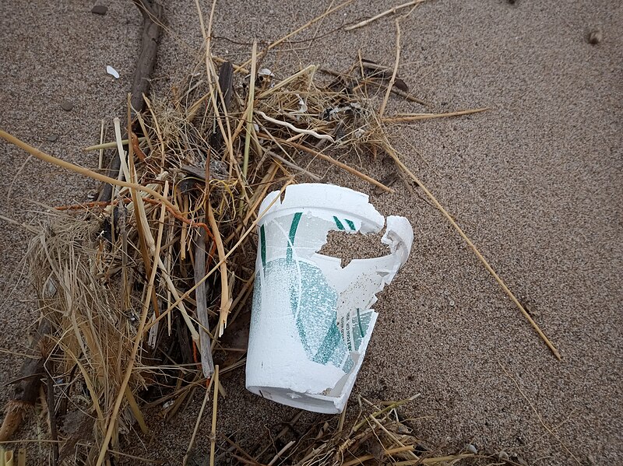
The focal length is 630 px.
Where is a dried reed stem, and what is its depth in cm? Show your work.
Pixel: (476, 254)
Edges: (388, 143), (561, 358)
Apparent size = √((561 − 388)² + (358 − 143)²) = 276 px
Actual size ≈ 14.6 cm
Distance from the camera = focal length × actual size / apparent size = 630 × 14.6 / 276 = 33.3 cm
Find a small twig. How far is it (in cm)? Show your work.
Pixel: (429, 116)
Edges: (381, 120), (488, 109)
Apparent size = √((488 − 381)² + (120 − 109)²) = 108 px
Actual size ≈ 6.0 cm
Distance from the camera = focal length × actual size / apparent size = 630 × 6.0 / 108 = 35.0 cm
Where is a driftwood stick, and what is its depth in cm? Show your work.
Pixel: (202, 306)
Edges: (199, 230), (207, 376)
Apparent size = √((207 − 199)² + (376 − 230)²) = 146 px
Actual size ≈ 6.5 cm
Distance from the camera = focal length × actual size / apparent size = 630 × 6.5 / 146 = 28.0 cm
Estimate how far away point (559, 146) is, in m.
0.349
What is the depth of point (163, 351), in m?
0.289
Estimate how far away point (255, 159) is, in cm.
33.5
